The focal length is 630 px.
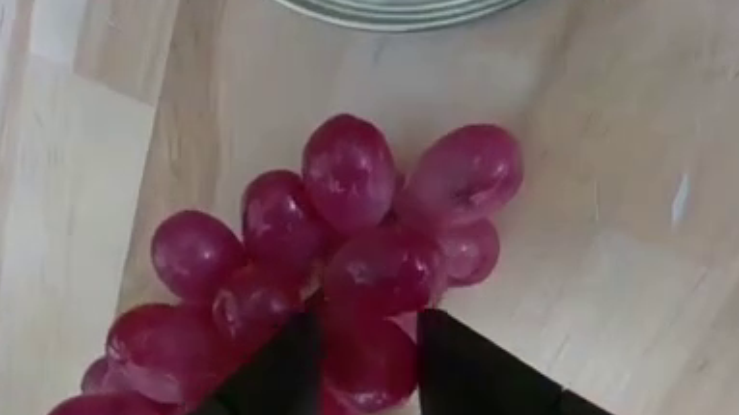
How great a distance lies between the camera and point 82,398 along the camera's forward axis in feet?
0.38

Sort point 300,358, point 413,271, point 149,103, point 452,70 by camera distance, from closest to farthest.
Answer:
point 300,358 → point 413,271 → point 452,70 → point 149,103

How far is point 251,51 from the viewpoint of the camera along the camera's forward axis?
0.14m

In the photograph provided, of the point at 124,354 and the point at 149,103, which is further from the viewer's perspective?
the point at 149,103

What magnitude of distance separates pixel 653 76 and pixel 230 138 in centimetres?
9.1

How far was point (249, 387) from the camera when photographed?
0.242 ft

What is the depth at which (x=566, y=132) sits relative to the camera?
0.13 metres

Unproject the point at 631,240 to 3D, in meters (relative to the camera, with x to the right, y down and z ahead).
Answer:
(0.051, 0.007, 0.127)

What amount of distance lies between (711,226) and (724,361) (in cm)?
2.7

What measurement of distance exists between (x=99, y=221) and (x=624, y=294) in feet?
0.44

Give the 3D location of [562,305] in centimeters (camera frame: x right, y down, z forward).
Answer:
(4.0, 2.1, 13.3)

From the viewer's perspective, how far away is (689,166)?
121mm

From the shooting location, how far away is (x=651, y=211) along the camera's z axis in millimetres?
125

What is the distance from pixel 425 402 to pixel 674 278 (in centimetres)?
6.0

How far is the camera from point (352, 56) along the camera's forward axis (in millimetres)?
138

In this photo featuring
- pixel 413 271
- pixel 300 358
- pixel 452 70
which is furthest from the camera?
pixel 452 70

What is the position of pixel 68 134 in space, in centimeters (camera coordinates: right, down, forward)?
(-8.2, -2.0, 16.7)

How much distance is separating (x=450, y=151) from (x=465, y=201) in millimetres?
10

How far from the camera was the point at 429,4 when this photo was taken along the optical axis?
0.426 ft

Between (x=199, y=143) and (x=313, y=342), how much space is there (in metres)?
0.08

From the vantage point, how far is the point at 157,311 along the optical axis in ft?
0.37

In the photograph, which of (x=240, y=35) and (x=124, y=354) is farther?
(x=240, y=35)
